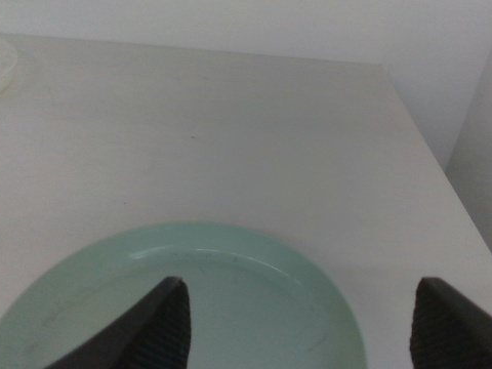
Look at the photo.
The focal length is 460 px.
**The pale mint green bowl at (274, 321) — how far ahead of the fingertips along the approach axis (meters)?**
0.121 m

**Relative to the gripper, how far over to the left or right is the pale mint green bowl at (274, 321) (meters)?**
left by 0.010 m

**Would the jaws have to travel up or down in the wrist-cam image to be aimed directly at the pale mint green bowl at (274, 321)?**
down

